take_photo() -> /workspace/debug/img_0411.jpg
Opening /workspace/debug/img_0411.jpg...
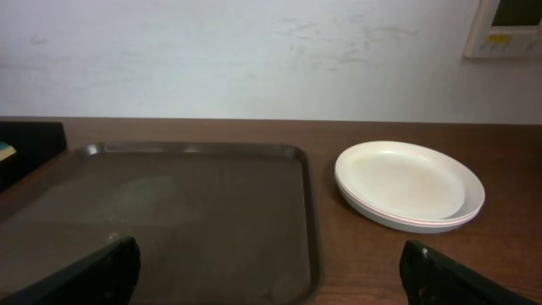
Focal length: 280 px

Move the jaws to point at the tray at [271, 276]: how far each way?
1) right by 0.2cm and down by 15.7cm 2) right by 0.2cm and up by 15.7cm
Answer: 1)
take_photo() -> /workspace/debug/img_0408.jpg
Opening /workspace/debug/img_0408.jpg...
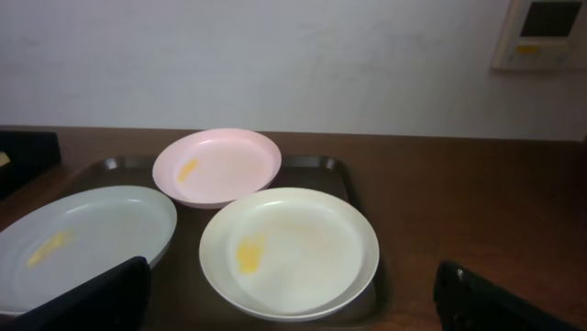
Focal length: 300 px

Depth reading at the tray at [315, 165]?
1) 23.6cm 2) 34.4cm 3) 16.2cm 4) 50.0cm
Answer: 4)
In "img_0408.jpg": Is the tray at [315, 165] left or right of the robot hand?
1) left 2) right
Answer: 2)
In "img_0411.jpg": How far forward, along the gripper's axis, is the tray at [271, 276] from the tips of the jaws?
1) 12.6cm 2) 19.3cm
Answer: 1)
